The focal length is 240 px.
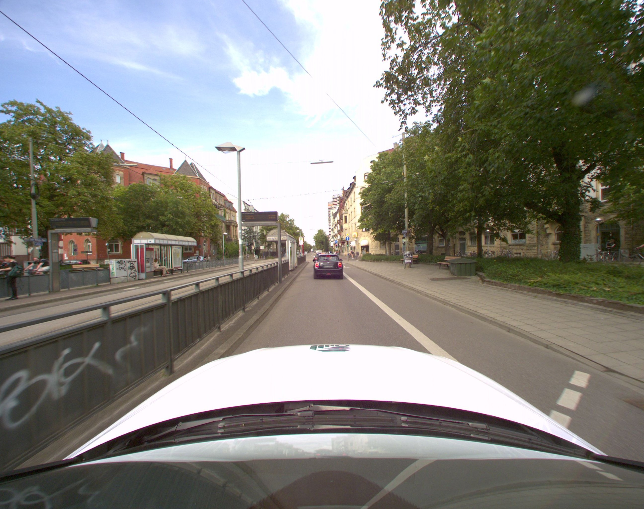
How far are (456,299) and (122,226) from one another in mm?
33531

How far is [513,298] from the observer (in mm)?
6779

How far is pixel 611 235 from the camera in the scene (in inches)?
1022

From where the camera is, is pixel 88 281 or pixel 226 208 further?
pixel 226 208

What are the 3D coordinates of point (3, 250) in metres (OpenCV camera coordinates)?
(-66.17, -0.59, 49.33)

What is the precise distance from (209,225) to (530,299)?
4857 centimetres

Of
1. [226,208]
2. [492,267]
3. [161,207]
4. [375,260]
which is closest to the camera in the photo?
[492,267]

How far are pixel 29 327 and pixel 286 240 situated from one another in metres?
12.1

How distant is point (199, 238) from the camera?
4257 cm

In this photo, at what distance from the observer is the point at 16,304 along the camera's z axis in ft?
25.1

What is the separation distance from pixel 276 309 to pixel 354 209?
48367 mm

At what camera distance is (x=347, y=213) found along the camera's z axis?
63296 millimetres

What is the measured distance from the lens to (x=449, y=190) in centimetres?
1214

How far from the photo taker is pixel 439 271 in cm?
1422

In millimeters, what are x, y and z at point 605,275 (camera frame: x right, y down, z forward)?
(7568, 591, 6544)

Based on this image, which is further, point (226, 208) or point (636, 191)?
point (226, 208)

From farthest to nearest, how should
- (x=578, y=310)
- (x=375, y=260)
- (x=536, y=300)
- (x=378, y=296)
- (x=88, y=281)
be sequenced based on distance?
(x=375, y=260) → (x=88, y=281) → (x=378, y=296) → (x=536, y=300) → (x=578, y=310)

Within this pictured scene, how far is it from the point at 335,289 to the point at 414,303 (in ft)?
11.2

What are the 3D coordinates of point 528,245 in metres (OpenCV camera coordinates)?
(24.72, -0.95, 29.56)

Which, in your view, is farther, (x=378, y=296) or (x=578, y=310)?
(x=378, y=296)

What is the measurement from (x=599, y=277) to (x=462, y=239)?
33904mm

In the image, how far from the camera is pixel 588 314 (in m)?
5.02

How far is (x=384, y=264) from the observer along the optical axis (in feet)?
76.5
